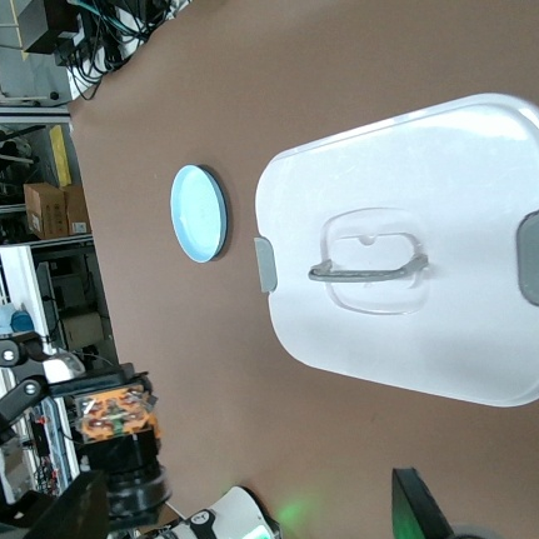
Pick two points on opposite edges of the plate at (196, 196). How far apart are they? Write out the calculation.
Physical span ≈ 18.4 cm
Edges: (199, 168), (199, 261)
Span in the image = 261 − 168 = 93 px
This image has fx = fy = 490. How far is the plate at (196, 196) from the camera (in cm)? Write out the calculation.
Distance = focal length × physical span ÷ span in the image = 490 × 18.4 ÷ 93 = 96.9 cm
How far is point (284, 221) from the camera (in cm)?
52.6
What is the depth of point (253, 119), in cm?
76.9
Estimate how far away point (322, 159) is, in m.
0.462
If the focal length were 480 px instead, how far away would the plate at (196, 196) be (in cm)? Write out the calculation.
Distance = focal length × physical span ÷ span in the image = 480 × 18.4 ÷ 93 = 95.0 cm
